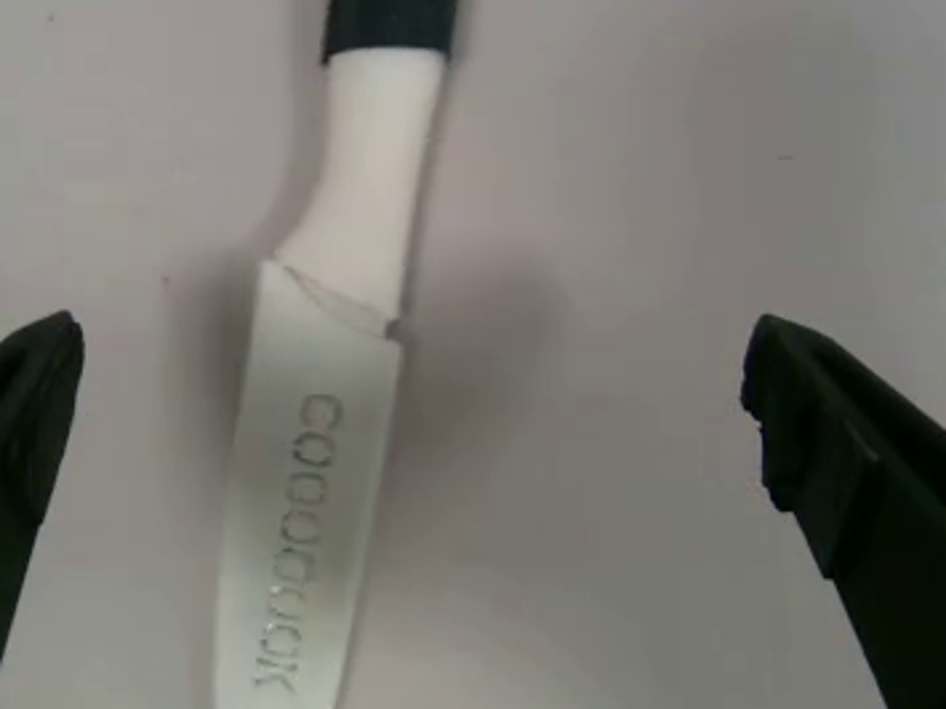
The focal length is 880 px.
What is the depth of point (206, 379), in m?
0.164
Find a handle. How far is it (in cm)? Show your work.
Location: (366, 254)
Opposite edges: (329, 88), (434, 107)
Size in the image = √((434 - 329)² + (107 - 88)²) = 107 px
Actual size ≈ 1.9 cm
Depth = focal length · actual size / size in the image = 880 · 1.9 / 107 = 15.6 cm
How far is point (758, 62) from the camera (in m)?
0.162
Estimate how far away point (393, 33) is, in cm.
15.0
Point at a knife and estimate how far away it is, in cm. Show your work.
Location: (313, 430)
Opposite edges: (250, 337), (398, 361)
Size in the image = √((398 - 250)² + (361 - 337)²) = 150 px
Actual size ≈ 2.7 cm
Depth = focal length · actual size / size in the image = 880 · 2.7 / 150 = 15.8 cm
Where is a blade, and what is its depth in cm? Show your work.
Location: (323, 363)
Opposite edges: (225, 537), (362, 558)
Size in the image = √((362 - 225)² + (558 - 537)²) = 139 px
Actual size ≈ 2.5 cm
Depth = focal length · actual size / size in the image = 880 · 2.5 / 139 = 15.8 cm
